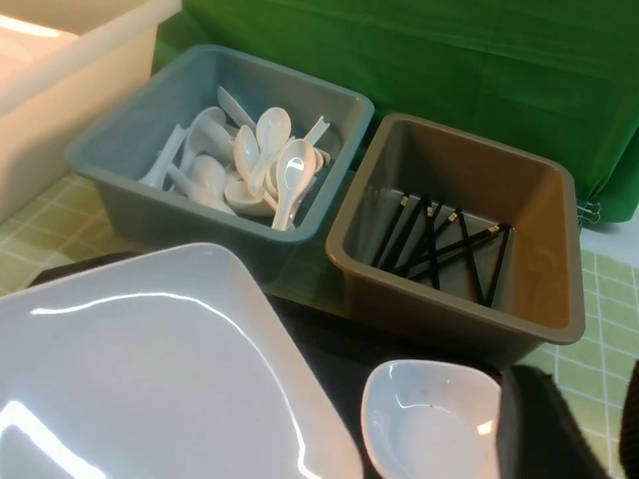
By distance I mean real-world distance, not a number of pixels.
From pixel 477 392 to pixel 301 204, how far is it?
254 millimetres

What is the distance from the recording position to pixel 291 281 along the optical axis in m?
0.609

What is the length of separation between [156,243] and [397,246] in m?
0.251

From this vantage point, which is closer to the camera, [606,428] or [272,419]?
[272,419]

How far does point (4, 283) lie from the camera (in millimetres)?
546

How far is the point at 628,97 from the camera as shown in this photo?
2.022 ft

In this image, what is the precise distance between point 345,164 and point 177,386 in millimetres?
289

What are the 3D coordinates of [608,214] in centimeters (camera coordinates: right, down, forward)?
(36.3, -3.2, 73.7)

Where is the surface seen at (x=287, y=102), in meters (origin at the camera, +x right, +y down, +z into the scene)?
(-0.037, -0.161, 0.720)

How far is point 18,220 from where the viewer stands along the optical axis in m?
0.608

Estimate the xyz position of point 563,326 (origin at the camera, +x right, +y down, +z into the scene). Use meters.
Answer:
(0.203, 0.073, 0.490)

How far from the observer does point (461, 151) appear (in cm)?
69.1

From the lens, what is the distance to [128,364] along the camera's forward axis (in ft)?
1.321

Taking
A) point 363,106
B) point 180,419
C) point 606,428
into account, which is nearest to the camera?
point 180,419

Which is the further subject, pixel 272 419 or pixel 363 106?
pixel 363 106

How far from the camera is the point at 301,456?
394mm

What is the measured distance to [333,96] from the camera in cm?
69.6

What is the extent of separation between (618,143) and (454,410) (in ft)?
1.208

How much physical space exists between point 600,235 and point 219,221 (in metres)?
0.505

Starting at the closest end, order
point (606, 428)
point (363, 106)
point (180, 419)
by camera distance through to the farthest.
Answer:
point (180, 419), point (606, 428), point (363, 106)

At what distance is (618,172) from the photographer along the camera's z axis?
70.0 cm

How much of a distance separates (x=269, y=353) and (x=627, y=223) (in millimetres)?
588

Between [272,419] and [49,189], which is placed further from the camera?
[49,189]
